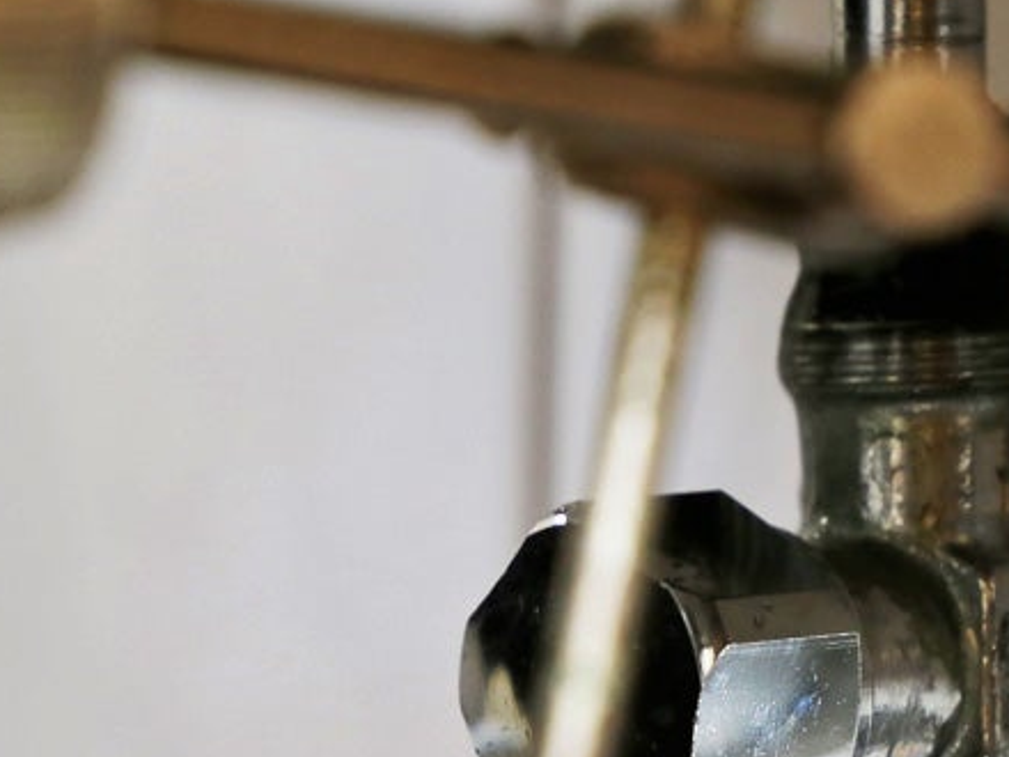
Could you work out the distance between the hex nut on valve located at x=689, y=689 and the spot at pixel x=352, y=675?
Options: 3 inches | 7 inches | 2 inches | 14 inches
=> 7 inches
Compared with the spot at pixel x=310, y=453, is the hex nut on valve located at x=689, y=689 closer to the camera?
Options: Yes | No
=> Yes
Find which of the spot at pixel x=920, y=719 and the spot at pixel x=352, y=675 lies farther from the camera.
Options: the spot at pixel x=352, y=675 | the spot at pixel x=920, y=719
=> the spot at pixel x=352, y=675
